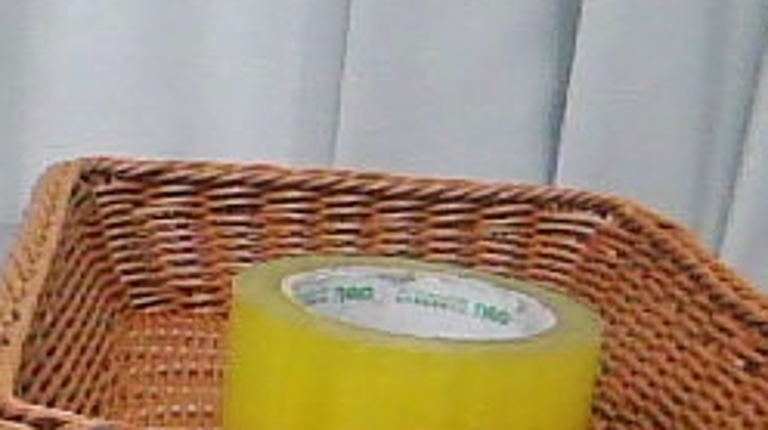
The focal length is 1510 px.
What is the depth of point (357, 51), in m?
0.764
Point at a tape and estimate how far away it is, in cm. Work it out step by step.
Position in the image: (391, 357)
Endpoints: (231, 341), (594, 376)
Size in the image = sqrt((594 - 231)^2 + (376 - 341)^2) = 365 px
Real size: about 10.4 cm
Depth = focal length * real size / size in the image = 1510 * 10.4 / 365 = 43.0 cm
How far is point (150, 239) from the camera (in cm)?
61.2
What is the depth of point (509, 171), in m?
0.793
